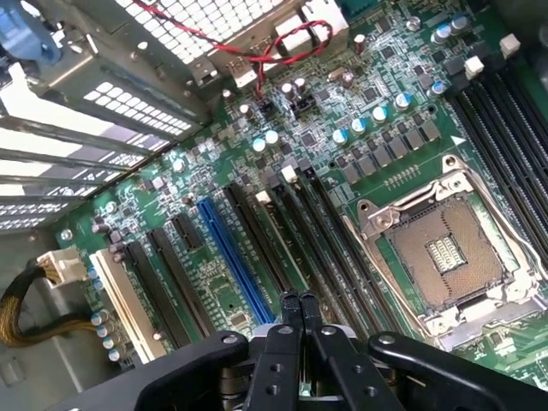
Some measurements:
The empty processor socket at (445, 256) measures 5 cm across.
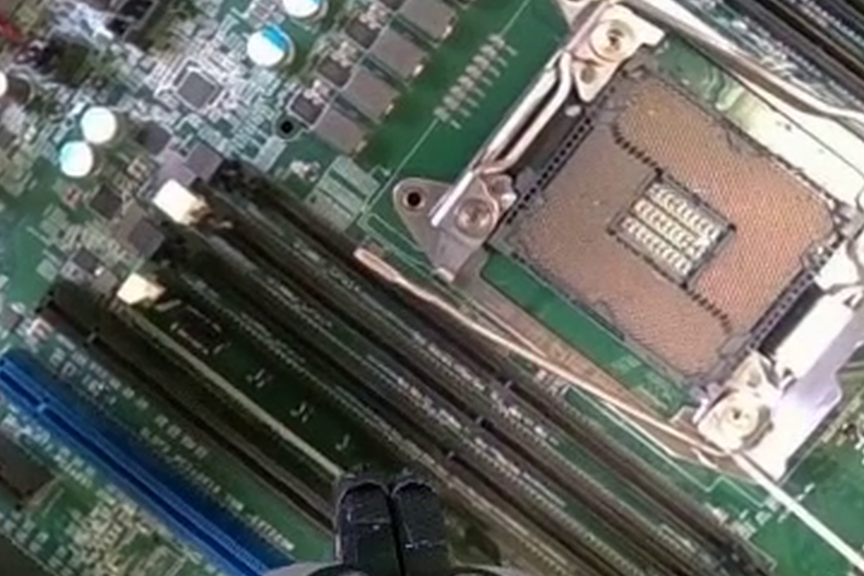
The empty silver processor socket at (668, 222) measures 6 cm across.
